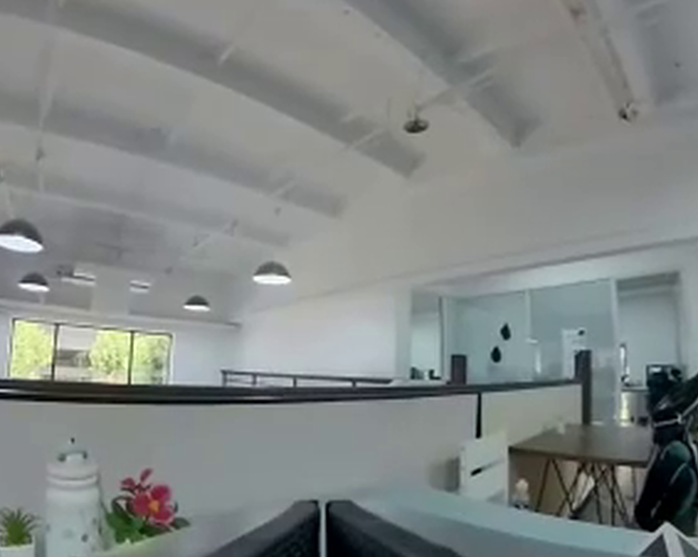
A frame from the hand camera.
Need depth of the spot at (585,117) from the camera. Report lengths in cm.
345.0cm.
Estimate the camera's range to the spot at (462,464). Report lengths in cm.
Looks like 108.8cm.
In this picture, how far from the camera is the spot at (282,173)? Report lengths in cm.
Estimated at 496.1cm.
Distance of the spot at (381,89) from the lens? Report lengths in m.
Roughly 3.549m.
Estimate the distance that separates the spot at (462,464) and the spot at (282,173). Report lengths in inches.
Roughly 179.2in.
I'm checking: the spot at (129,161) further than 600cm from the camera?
no
